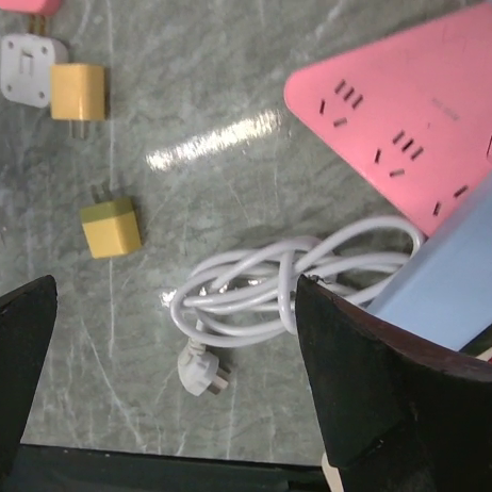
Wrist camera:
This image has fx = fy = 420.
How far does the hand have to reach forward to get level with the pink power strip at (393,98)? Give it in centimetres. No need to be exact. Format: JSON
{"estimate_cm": 11}
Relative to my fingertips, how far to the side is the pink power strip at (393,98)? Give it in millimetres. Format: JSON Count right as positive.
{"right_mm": 111}
